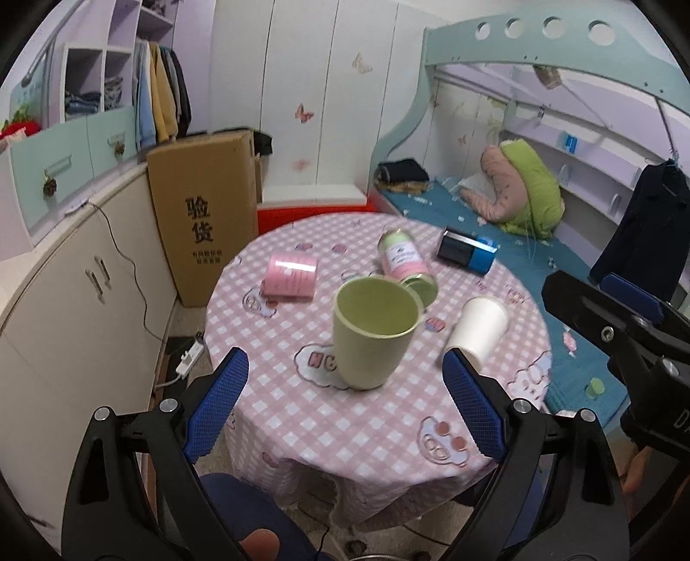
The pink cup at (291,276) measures 68 mm across.
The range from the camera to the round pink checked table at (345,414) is 248 mm.
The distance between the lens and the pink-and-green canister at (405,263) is 364 mm.
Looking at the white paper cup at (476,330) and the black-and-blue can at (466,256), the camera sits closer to the white paper cup.
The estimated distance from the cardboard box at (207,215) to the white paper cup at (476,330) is 1090 mm.
